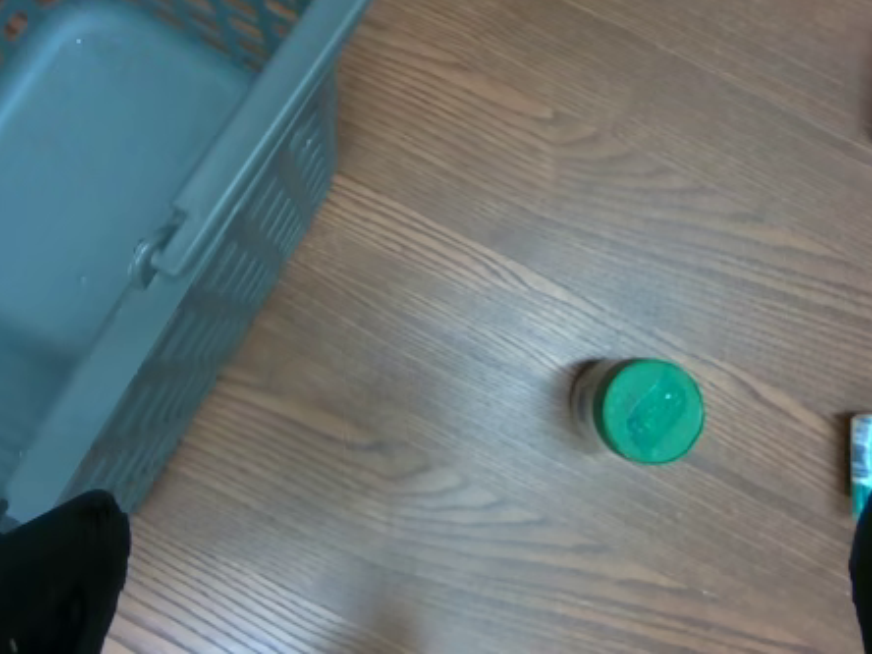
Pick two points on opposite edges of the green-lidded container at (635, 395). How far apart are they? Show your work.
True size ≈ 6.3 cm
Edges: (638, 360), (638, 462)
Apparent size = 462 - 360 = 102 px
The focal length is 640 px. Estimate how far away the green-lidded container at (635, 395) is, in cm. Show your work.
Depth = focal length × true size / apparent size = 640 × 6.3 / 102 = 39.5 cm
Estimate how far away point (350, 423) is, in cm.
46.1
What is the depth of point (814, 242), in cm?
50.5
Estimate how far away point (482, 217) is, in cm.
48.5
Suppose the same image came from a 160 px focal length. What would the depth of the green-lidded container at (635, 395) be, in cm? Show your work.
Depth = focal length × true size / apparent size = 160 × 6.3 / 102 = 9.9 cm
